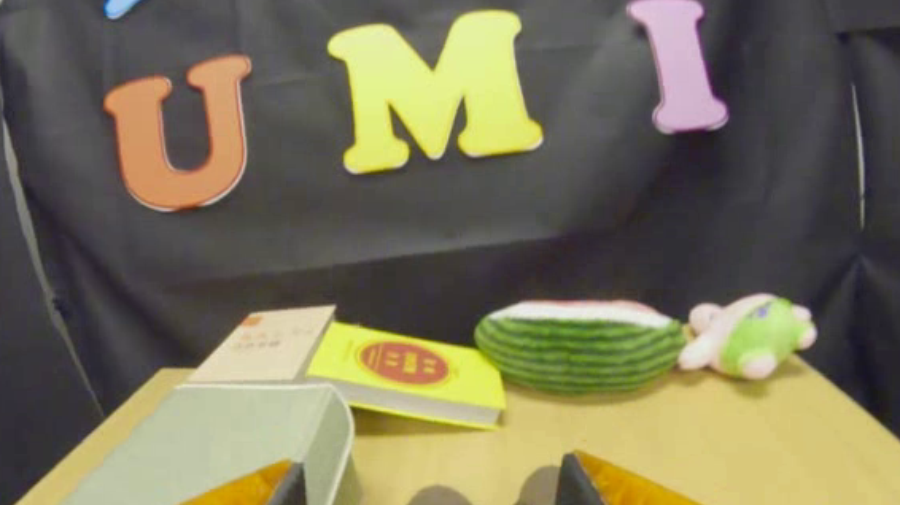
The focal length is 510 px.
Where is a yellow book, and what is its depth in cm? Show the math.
Pixel: (404, 375)
Edges: (312, 357), (502, 393)
Size in the image = sqrt((502 - 312)^2 + (393 - 357)^2) = 193 px
Actual size ≈ 27.0 cm
Distance from the camera = focal length * actual size / size in the image = 510 * 27.0 / 193 = 71.3 cm
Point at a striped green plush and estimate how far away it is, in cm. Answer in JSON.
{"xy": [568, 348], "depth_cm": 64.8}
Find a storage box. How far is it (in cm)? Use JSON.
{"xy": [213, 431], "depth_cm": 40.2}
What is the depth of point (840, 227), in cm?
84.5
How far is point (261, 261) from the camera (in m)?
0.935
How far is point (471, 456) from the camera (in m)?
0.592
